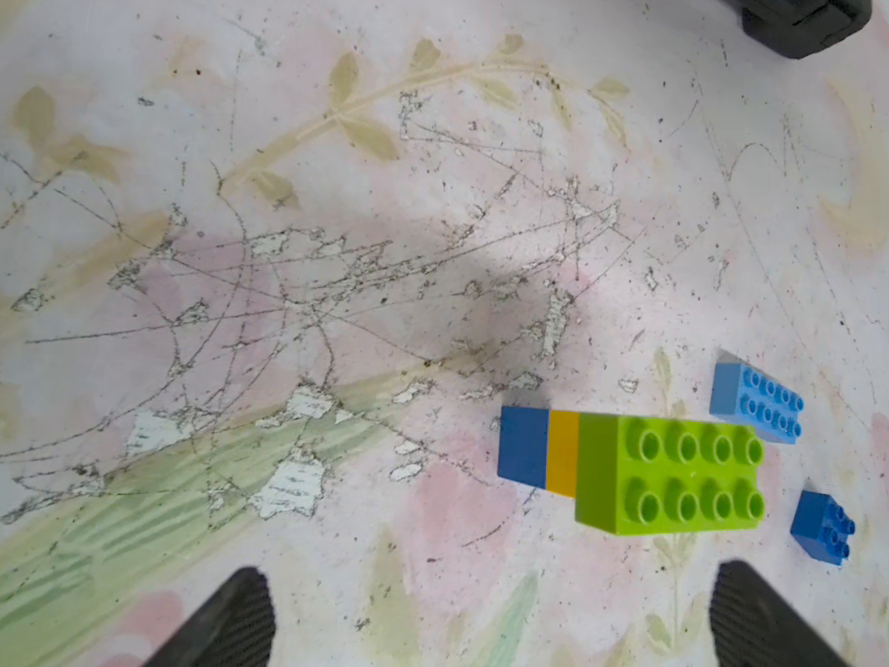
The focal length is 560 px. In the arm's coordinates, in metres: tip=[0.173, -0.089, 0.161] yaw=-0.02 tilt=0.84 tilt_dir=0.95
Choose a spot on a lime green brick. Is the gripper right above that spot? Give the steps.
Lime green brick: at (668, 476)
Going straight down, the gripper lands at: (286, 486)
Error right in the image ≈ 0.085 m
Error up in the image ≈ 0.010 m
Image right, in the arm's axes = (cos(yaw), sin(yaw)) = (cos(-0.02), sin(-0.02)) = (1.000, -0.020)
Image up, in the arm's axes = (-sin(yaw), cos(yaw)) = (0.020, 1.000)
Move = error right * image right + error up * image up = 0.085 * (1.000, -0.020) + 0.010 * (0.020, 1.000) = (0.085, 0.008) m
Goal = tip + move = (0.173, -0.089) + (0.085, 0.008) = (0.258, -0.081) m
Distance to move = sqrt(0.085^2 + 0.008^2) = 0.085 m
Lined up (within 0.02 m)? 0.085 >= 0.02, so no
